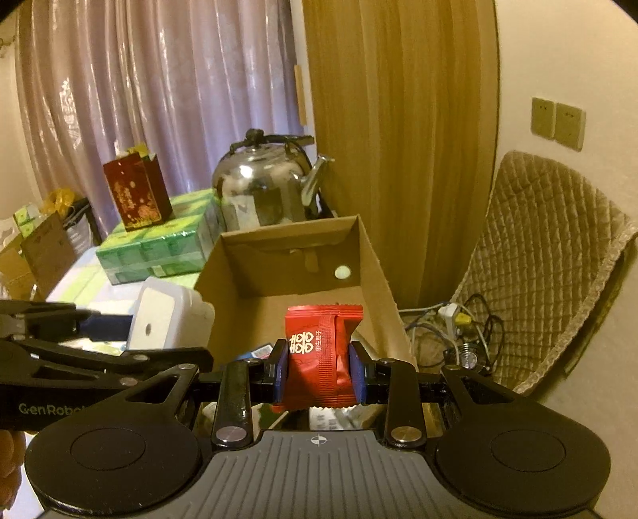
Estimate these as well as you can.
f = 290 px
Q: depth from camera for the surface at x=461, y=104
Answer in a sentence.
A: Its depth is about 55.1cm.
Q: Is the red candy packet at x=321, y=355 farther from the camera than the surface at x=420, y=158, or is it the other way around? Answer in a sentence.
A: The surface at x=420, y=158 lies farther out.
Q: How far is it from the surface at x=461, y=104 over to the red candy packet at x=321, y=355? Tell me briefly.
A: About 69.2cm apart.
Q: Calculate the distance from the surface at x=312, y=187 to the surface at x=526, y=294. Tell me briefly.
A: Best guess: 50.9cm.
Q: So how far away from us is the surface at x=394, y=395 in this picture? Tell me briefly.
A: About 7.3cm.
